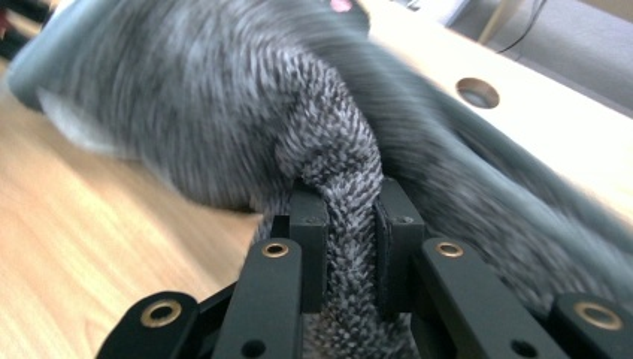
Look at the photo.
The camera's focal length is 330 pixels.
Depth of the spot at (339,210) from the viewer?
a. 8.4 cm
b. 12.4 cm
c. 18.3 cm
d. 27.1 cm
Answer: a
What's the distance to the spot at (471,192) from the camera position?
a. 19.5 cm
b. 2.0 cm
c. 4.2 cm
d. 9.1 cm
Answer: d
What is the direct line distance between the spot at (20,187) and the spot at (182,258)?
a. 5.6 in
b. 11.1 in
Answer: a
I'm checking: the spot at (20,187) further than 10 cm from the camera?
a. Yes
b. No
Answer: a
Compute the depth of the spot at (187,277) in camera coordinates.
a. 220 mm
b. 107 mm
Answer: a
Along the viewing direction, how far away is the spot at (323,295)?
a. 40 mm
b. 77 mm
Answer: b
